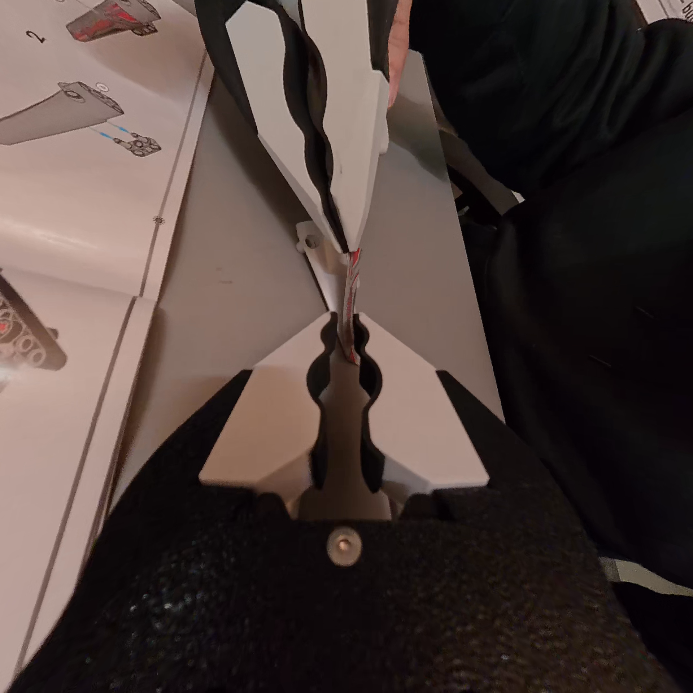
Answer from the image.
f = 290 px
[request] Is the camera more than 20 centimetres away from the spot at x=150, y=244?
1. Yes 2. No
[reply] 2
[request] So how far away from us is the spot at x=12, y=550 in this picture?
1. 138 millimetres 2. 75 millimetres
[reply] 2
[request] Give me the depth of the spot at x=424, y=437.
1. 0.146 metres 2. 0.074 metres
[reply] 2
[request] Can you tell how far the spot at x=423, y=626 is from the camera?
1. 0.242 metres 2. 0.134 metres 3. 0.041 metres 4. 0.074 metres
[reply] 3
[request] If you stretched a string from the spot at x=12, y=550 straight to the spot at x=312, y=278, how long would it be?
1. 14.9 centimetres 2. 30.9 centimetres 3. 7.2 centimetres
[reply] 1
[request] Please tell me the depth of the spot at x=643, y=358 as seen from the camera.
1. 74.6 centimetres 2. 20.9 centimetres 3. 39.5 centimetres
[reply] 2
